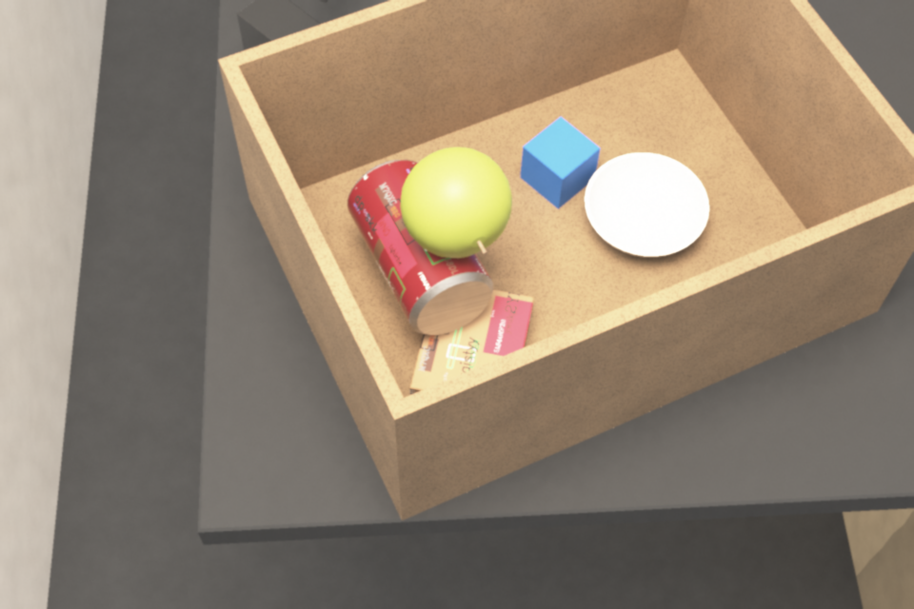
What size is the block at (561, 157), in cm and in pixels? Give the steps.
Real span ≈ 5.8 cm
Edge pixels: (535, 190), (581, 134)
Span in pixels = √((581 − 535)² + (190 − 134)²) = 72 px
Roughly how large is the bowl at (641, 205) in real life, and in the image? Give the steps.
Real span ≈ 9.5 cm
Edge pixels: (586, 205), (707, 205)
Span in pixels = 707 − 586 = 121 px
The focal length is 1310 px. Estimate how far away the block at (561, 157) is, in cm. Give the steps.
Distance from the camera = focal length × real span ÷ span in pixels = 1310 × 5.8 ÷ 72 = 105.5 cm
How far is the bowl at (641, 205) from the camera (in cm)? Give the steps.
Distance from the camera = focal length × real span ÷ span in pixels = 1310 × 9.5 ÷ 121 = 102.9 cm
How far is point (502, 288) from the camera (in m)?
1.010
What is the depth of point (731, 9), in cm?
101.9
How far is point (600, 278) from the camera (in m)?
1.015
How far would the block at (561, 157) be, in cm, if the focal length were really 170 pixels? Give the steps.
Distance from the camera = focal length × real span ÷ span in pixels = 170 × 5.8 ÷ 72 = 13.7 cm
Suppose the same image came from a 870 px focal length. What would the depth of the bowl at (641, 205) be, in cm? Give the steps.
Distance from the camera = focal length × real span ÷ span in pixels = 870 × 9.5 ÷ 121 = 68.3 cm
